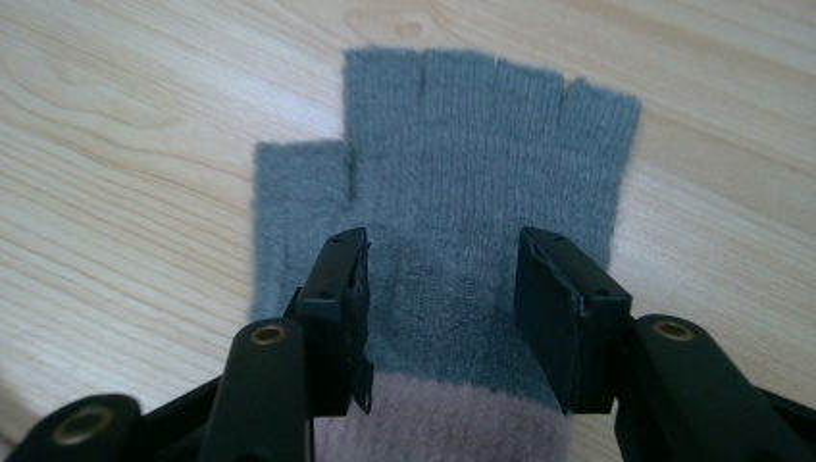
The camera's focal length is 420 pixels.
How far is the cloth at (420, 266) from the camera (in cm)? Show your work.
Real size ≈ 12.8 cm
Endpoints: (385, 438), (464, 53)
Size in the image = √((464 − 385)² + (438 − 53)²) = 393 px
Distance from the camera = focal length × real size ÷ size in the image = 420 × 12.8 ÷ 393 = 13.7 cm
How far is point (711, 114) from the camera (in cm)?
14.3
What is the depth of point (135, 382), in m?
0.123
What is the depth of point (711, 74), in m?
0.146
